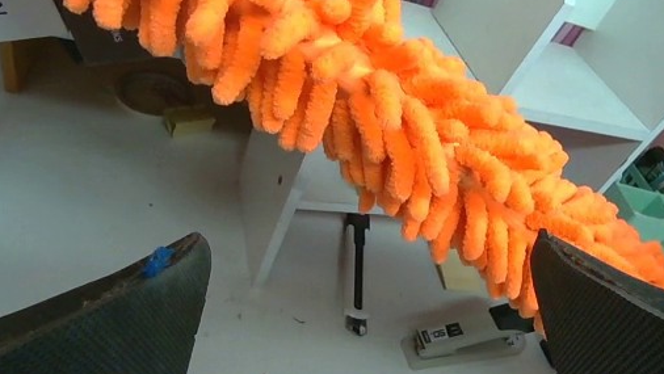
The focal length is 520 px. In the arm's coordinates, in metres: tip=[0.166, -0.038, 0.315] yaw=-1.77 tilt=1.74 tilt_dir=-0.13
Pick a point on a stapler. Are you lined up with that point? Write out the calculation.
Stapler: pixel (461, 340)
Spot straight below the gripper: below the image
Error right in the image ≈ 0.194 m
Error up in the image ≈ 0.176 m
Image right, in the arm's axes = (cos(yaw), sin(yaw)) = (cos(-1.77), sin(-1.77)) = (-0.198, -0.980)
Image up, in the arm's axes = (-sin(yaw), cos(yaw)) = (0.980, -0.198)
Move = error right × image right + error up × image up = 0.194 × (-0.198, -0.980) + 0.176 × (0.980, -0.198) = (0.134, -0.225) m
Goal = tip + move = (0.166, -0.038) + (0.134, -0.225) = (0.300, -0.263) m
Distance to move = √(0.134² + (-0.225)²) = 0.262 m
Lined up (within 0.02 m)? 0.262 ≥ 0.02, so no
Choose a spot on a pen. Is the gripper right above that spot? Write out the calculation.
Pen: pixel (356, 274)
Spot straight below the gripper: below the image
Error right in the image ≈ 0.094 m
Error up in the image ≈ 0.246 m
Image right, in the arm's axes = (cos(yaw), sin(yaw)) = (cos(-1.77), sin(-1.77)) = (-0.198, -0.980)
Image up, in the arm's axes = (-sin(yaw), cos(yaw)) = (0.980, -0.198)
Move = error right × image right + error up × image up = 0.094 × (-0.198, -0.980) + 0.246 × (0.980, -0.198) = (0.222, -0.141) m
Goal = tip + move = (0.166, -0.038) + (0.222, -0.141) = (0.388, -0.179) m
Distance to move = √(0.222² + (-0.141)²) = 0.263 m
Lined up (within 0.02 m)? 0.263 ≥ 0.02, so no
